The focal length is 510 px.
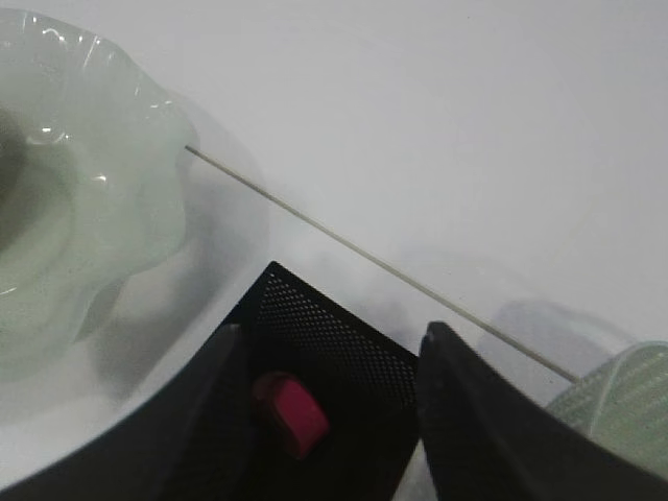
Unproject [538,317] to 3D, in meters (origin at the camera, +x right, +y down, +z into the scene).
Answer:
(0.124, 0.054, 0.318)

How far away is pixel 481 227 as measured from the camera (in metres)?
0.347

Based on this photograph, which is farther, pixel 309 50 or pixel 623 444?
pixel 309 50

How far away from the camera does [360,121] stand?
0.376m

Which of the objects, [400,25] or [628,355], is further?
[400,25]

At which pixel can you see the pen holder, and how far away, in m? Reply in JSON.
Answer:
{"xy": [355, 360], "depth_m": 0.187}

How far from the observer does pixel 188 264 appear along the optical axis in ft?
0.937

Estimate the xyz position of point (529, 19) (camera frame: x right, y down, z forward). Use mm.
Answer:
(187, -204, 499)

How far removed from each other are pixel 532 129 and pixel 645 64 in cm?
18.6

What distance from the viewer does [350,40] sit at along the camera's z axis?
42.3 centimetres

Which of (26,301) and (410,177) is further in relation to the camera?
(410,177)

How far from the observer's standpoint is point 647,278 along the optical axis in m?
0.353

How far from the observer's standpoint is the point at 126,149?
28.9 cm

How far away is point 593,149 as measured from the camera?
1.359 ft

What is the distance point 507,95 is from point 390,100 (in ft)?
0.350

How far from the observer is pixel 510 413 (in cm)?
8.0

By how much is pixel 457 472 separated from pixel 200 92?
32.1 centimetres

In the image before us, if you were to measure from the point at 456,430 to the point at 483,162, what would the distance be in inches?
12.36

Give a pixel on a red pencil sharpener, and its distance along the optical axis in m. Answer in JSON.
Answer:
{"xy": [293, 414], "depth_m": 0.216}
